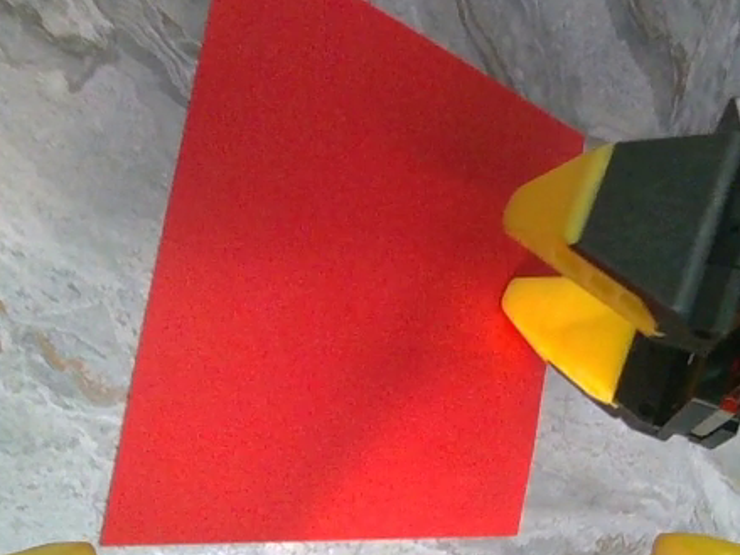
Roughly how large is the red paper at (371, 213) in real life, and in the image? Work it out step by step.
Real size: about 19.6 cm
Opposite edges: (308, 539), (408, 29)
Size in pixels = sqrt((408 - 308)^2 + (539 - 29)^2) = 520 px
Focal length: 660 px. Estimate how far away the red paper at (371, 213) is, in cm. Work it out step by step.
Distance = focal length * real size / size in pixels = 660 * 19.6 / 520 = 24.9 cm
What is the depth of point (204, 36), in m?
0.205
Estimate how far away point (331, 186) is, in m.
0.237
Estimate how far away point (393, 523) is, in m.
0.266
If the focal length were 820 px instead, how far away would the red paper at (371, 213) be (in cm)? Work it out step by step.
Distance = focal length * real size / size in pixels = 820 * 19.6 / 520 = 30.9 cm
